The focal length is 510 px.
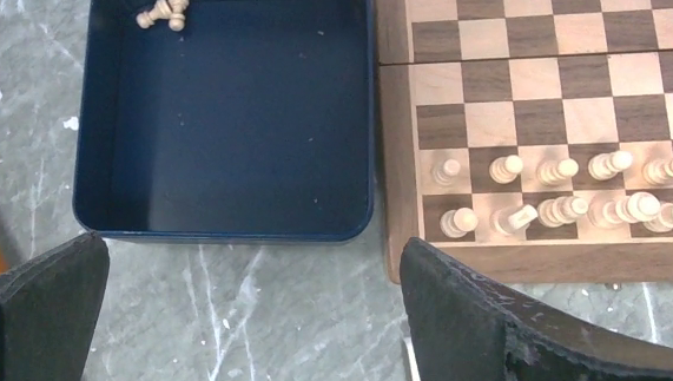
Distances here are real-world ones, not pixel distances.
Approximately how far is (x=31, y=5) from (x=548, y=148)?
0.400 meters

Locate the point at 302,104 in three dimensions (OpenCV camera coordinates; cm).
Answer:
(-2.5, -6.2, 36.5)

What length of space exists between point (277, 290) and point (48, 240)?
0.173m

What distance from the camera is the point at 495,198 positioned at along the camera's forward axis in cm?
33.3

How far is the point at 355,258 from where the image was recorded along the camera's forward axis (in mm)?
351

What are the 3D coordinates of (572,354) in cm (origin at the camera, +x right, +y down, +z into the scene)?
(3.0, 2.1, 7.0)

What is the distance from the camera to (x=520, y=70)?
13.64 inches

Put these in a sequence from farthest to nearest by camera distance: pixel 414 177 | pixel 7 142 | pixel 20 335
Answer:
pixel 7 142 → pixel 414 177 → pixel 20 335

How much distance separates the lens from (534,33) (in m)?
0.351

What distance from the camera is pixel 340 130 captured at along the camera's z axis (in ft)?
1.185

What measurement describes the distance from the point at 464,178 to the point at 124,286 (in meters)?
0.243

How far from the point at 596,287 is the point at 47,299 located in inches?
13.34

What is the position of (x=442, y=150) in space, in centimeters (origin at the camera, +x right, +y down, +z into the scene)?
(6.7, -2.6, 33.8)

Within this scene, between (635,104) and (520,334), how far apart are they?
316 mm

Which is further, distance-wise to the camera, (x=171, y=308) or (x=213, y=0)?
(x=213, y=0)

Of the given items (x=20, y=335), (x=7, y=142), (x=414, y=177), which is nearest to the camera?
(x=20, y=335)

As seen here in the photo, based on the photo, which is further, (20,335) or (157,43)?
(157,43)

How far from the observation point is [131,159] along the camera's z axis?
357 millimetres

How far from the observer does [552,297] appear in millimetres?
349

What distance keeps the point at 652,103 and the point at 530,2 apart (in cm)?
9.9

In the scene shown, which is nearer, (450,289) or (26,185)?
(450,289)

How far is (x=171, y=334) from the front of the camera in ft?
1.119

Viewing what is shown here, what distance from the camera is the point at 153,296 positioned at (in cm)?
34.5
